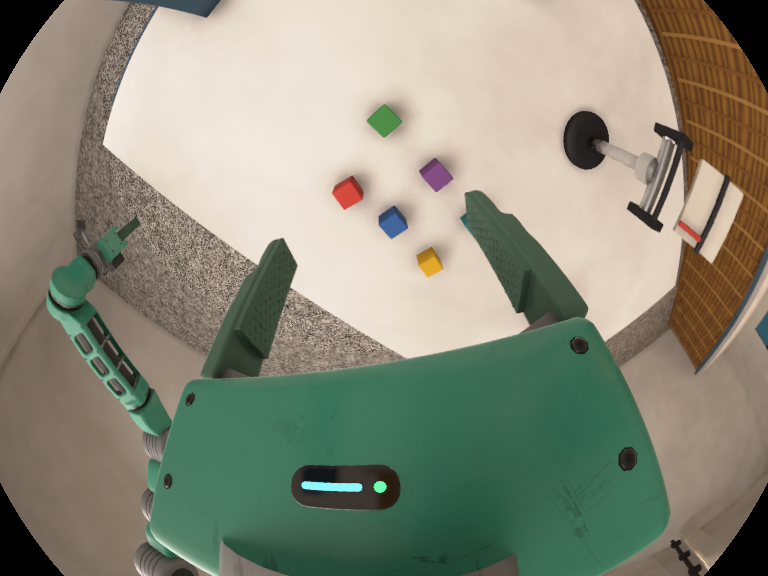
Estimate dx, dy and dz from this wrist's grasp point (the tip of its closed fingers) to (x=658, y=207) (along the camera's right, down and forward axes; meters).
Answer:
(0.334, -0.064, 0.031)

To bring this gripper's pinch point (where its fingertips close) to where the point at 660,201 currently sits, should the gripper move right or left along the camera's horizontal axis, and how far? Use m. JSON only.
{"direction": "right", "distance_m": 0.335}

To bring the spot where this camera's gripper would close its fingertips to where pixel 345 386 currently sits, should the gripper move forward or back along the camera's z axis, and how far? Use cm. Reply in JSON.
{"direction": "back", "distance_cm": 9.4}

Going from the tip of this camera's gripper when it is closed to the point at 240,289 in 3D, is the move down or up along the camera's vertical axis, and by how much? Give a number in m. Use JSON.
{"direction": "down", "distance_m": 0.033}

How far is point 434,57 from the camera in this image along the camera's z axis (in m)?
0.249

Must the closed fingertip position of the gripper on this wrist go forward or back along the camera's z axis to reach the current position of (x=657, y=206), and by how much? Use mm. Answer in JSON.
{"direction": "forward", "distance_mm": 32}

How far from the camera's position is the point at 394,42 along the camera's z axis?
235 mm

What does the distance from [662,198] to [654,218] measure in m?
0.028

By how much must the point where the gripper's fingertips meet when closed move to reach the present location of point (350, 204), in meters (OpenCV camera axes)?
(-0.044, -0.090, 0.223)

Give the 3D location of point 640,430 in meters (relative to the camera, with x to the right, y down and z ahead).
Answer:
(0.044, 0.024, 0.024)

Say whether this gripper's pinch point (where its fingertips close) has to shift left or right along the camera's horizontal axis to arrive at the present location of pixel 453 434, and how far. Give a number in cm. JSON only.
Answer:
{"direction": "right", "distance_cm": 1.7}

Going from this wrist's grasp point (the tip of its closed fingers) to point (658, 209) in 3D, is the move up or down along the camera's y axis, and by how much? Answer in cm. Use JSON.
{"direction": "up", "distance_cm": 6.2}

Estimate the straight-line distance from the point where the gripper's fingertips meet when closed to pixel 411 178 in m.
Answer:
0.272

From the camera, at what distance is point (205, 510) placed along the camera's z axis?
30 millimetres

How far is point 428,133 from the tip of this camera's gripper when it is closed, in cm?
27.4

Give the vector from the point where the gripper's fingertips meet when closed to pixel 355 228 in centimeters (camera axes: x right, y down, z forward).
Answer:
(-4.3, -6.8, 28.8)

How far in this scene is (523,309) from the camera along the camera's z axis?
0.088 metres

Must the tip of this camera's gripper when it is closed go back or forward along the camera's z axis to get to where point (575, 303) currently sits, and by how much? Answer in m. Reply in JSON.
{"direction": "back", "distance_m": 0.082}
